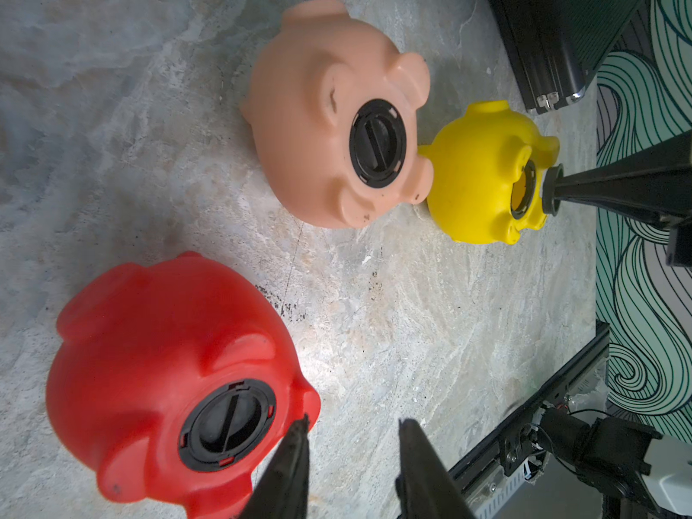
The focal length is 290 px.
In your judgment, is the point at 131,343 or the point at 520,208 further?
the point at 520,208

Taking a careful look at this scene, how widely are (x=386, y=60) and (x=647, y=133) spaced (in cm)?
64.3

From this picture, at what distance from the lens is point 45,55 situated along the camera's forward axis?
6.47 inches

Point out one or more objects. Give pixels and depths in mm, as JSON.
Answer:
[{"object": "red pig", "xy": [158, 360], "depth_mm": 116}, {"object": "peach-pink pig", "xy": [325, 135], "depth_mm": 148}]

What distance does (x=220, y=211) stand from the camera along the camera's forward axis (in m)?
0.214

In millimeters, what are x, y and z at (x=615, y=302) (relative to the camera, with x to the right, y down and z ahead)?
(577, 85, 606)

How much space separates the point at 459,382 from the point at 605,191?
0.262 meters

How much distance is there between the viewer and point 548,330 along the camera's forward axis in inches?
19.14

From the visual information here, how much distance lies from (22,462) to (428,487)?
0.239 meters

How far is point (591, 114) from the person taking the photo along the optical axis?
0.508 meters

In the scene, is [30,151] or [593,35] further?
[593,35]

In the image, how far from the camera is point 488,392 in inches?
16.00

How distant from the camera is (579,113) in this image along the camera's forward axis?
1.587ft

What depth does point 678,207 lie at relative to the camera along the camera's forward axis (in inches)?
6.65

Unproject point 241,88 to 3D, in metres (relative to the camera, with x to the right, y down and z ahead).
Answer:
(-0.076, -0.116, 0.215)

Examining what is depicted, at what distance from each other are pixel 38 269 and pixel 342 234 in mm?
198

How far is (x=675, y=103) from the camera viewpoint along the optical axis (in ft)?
1.577

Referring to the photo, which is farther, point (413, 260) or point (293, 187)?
point (413, 260)
